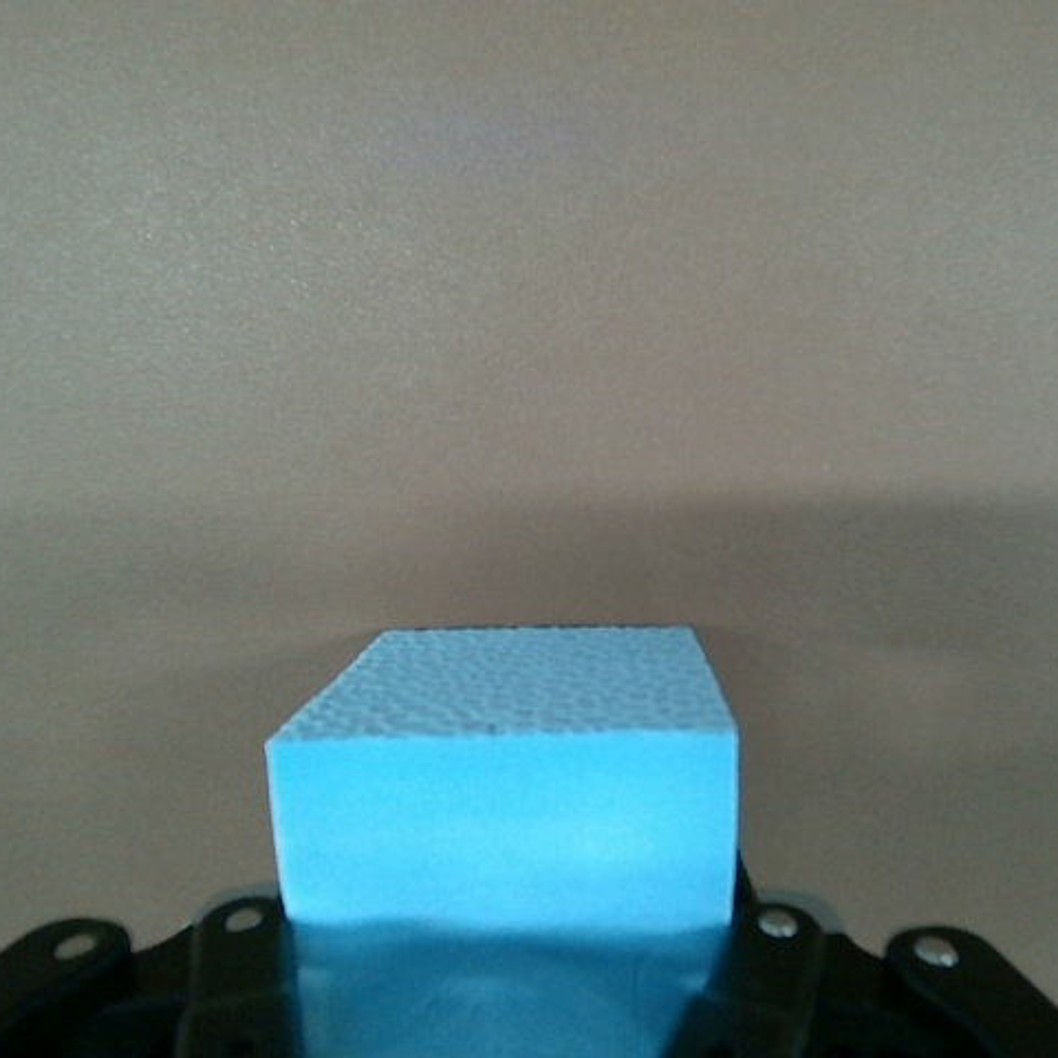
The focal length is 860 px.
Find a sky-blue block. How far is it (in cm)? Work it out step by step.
Pixel: (510, 781)
Endpoints: (270, 781), (737, 781)
Size in the image = 737 - 270 = 467 px
Real size: about 5.9 cm
Depth = focal length * real size / size in the image = 860 * 5.9 / 467 = 10.9 cm
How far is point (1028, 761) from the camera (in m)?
0.176
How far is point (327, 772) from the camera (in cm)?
10.7
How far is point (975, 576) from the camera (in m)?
0.170
